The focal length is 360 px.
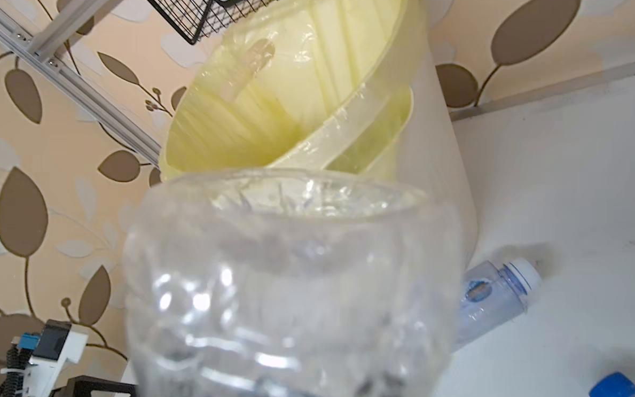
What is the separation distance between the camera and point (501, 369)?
376mm

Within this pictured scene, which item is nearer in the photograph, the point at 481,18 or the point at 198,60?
the point at 481,18

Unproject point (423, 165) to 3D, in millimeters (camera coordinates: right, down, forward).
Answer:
(85, -25, 307)

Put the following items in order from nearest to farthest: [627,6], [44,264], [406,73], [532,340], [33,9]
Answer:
[406,73] → [532,340] → [627,6] → [33,9] → [44,264]

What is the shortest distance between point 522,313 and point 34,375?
0.501m

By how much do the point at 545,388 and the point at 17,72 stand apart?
0.899m

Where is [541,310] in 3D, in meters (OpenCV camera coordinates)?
(0.220, 0.104, 0.385)

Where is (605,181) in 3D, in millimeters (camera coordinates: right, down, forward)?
(303, -17, 418)

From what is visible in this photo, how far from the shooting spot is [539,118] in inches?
19.50

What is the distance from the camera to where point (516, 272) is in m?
0.375

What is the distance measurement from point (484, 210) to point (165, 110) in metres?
0.593

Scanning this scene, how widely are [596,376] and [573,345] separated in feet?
0.085

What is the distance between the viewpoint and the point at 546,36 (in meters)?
0.482

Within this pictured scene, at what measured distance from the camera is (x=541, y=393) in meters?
0.352

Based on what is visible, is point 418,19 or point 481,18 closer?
point 418,19

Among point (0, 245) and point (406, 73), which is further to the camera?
point (0, 245)

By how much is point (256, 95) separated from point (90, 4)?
30.6 centimetres

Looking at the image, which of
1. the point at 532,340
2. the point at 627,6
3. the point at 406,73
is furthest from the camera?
the point at 627,6

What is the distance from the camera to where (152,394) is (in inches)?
2.86

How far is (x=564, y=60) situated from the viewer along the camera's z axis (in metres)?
0.500

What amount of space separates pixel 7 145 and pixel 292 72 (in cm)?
55.3

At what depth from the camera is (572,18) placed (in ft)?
1.508

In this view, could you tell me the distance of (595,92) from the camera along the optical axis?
0.475 m
